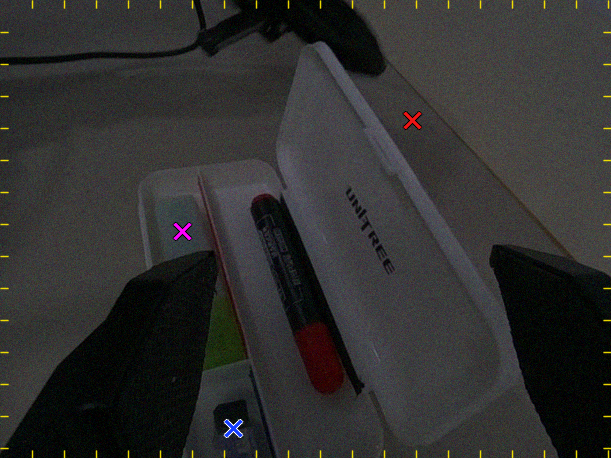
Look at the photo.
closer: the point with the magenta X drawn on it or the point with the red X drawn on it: the point with the magenta X drawn on it
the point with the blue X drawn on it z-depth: 18.5 cm
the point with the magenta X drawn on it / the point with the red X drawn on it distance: 22.1 cm
